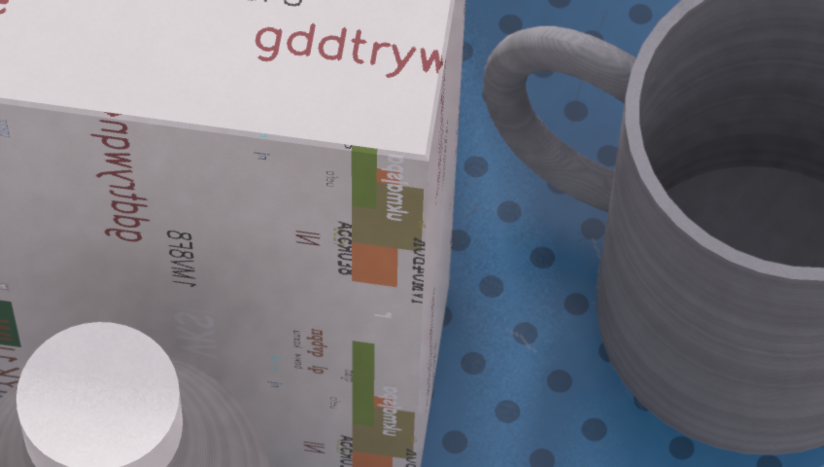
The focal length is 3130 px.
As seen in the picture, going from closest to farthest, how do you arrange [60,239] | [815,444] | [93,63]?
1. [93,63]
2. [60,239]
3. [815,444]

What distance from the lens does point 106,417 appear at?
57.5 centimetres

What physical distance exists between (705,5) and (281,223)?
12.9cm

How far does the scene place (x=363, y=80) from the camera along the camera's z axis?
1.921 ft

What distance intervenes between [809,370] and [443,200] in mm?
95

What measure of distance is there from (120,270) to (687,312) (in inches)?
5.08

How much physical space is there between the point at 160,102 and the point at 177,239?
47 millimetres

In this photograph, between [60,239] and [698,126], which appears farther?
[698,126]

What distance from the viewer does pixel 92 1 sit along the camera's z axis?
593mm

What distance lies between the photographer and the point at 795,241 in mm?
756

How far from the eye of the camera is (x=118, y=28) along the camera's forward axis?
59.0cm

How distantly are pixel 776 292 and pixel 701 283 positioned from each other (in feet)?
0.06

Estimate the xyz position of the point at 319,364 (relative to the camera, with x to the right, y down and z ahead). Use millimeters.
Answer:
(-20, 28, 664)

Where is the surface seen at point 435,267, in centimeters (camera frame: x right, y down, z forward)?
(0.5, 0.7, 66.9)

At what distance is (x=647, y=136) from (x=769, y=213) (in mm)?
54

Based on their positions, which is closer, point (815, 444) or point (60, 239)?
point (60, 239)

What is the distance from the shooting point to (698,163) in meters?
0.76

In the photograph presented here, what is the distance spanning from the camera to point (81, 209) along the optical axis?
617 mm

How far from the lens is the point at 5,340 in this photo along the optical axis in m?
0.68

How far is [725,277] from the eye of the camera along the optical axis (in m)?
0.66

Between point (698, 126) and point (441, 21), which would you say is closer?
point (441, 21)

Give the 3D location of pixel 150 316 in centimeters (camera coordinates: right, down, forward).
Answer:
(-5.5, 1.7, 65.6)

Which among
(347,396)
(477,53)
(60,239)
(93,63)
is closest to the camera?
(93,63)
